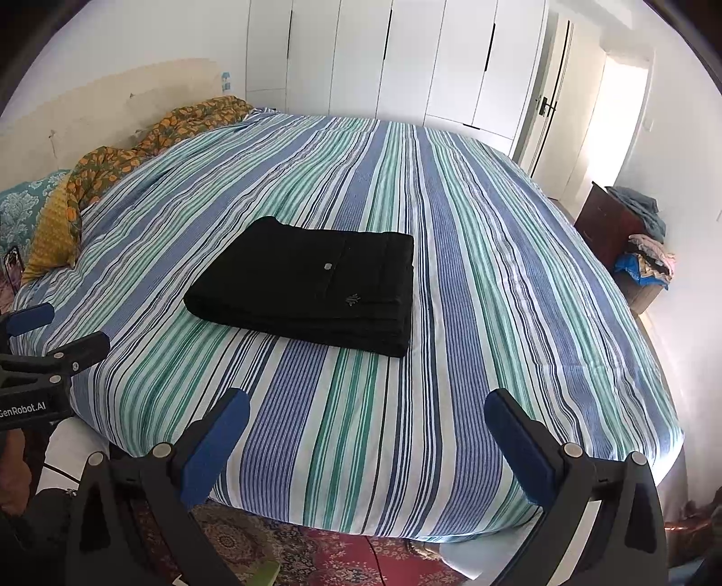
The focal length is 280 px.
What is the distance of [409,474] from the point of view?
22.5 cm

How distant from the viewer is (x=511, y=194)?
30.66 inches

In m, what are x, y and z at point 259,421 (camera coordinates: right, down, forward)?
(-0.107, 0.115, 0.254)

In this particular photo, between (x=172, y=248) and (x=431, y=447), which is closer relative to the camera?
(x=431, y=447)

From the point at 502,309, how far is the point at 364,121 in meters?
1.37

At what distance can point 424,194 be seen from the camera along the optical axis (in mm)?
654

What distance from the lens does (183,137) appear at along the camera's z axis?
0.77 m

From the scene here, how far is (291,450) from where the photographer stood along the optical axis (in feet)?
0.78

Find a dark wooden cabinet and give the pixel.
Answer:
(609, 226)

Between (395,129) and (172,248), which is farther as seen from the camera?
(395,129)

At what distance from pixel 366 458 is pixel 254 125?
1497 mm

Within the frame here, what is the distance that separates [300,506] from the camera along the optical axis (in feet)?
0.70

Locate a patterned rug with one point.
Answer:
(325, 552)

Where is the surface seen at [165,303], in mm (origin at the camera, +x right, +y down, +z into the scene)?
(-309, -9, 351)

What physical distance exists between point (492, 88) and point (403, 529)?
101.24 inches

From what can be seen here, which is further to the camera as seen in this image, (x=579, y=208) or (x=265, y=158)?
(x=579, y=208)

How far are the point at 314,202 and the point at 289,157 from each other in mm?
373

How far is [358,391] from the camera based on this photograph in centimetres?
29.6

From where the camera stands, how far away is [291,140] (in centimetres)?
95.1
